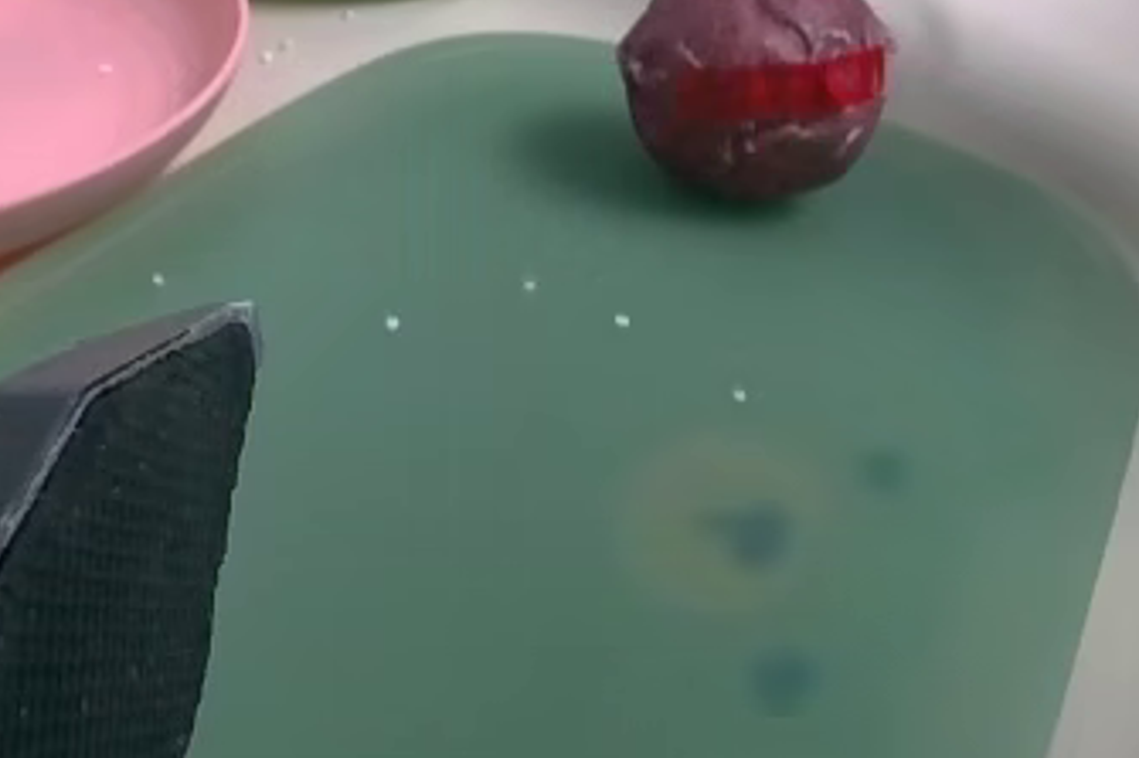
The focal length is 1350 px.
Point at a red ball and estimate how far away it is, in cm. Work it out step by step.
Location: (756, 56)
Edges: (623, 78), (885, 78)
Apparent size = 885 - 623 = 262 px
Actual size: about 5.9 cm
Distance from the camera = focal length * actual size / apparent size = 1350 * 5.9 / 262 = 30.4 cm
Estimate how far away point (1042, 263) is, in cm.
31.9
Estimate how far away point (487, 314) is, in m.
0.278
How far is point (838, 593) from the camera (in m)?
0.227
